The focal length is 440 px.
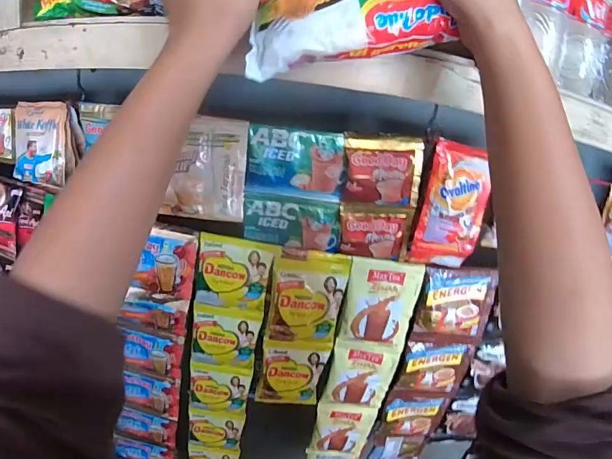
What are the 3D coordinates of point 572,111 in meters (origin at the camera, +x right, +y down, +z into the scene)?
(0.235, -0.104, 0.326)

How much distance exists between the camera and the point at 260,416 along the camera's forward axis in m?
0.99

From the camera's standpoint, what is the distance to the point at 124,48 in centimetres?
30.1

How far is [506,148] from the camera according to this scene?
0.22 m

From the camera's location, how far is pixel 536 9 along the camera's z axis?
39.7cm

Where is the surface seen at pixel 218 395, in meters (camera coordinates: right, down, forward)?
(-0.127, 0.249, 0.622)

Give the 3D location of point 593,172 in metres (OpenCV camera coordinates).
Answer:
(0.501, -0.102, 0.645)

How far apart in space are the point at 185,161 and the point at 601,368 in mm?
432

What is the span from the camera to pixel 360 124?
0.64 metres

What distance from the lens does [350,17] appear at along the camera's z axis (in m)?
0.24

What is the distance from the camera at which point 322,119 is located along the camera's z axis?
2.107 feet

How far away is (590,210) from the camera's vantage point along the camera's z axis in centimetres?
20.4

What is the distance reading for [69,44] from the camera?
11.60 inches

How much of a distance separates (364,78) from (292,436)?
0.93 metres

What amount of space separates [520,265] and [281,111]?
474mm
